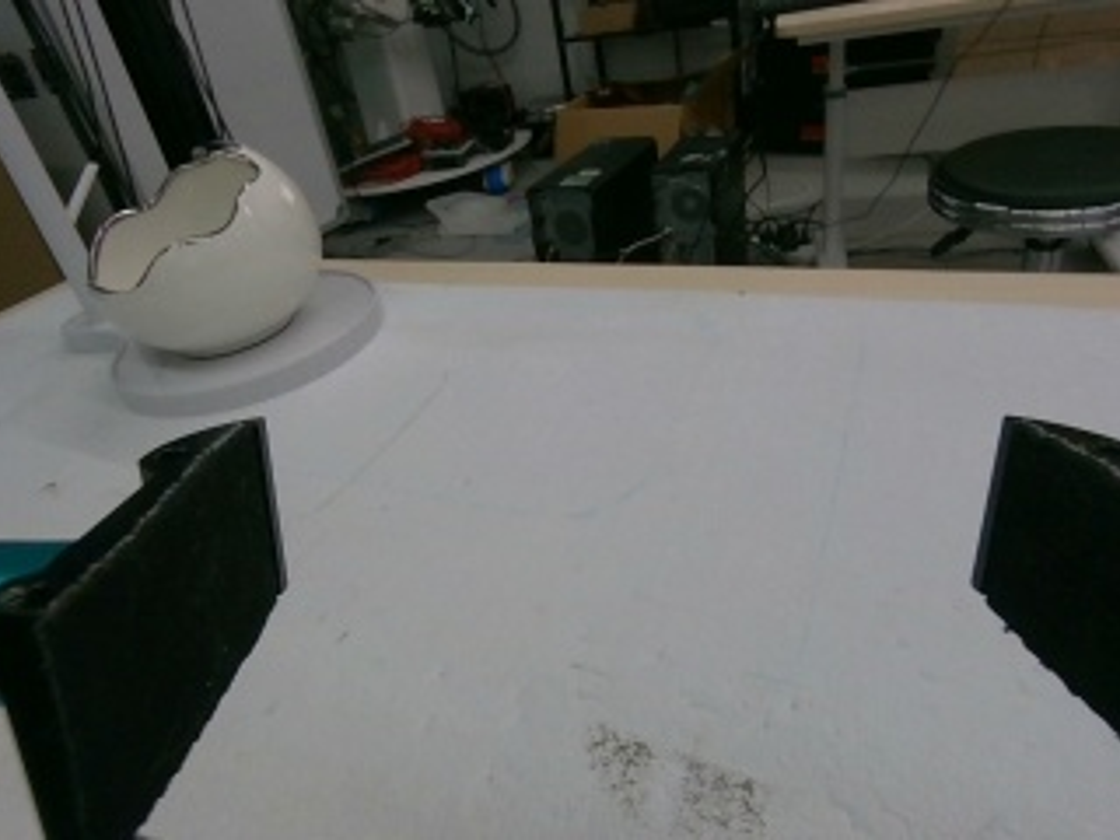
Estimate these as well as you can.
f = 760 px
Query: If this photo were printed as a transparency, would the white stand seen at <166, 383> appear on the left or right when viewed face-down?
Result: right
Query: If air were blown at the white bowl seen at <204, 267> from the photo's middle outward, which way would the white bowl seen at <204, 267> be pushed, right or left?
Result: left
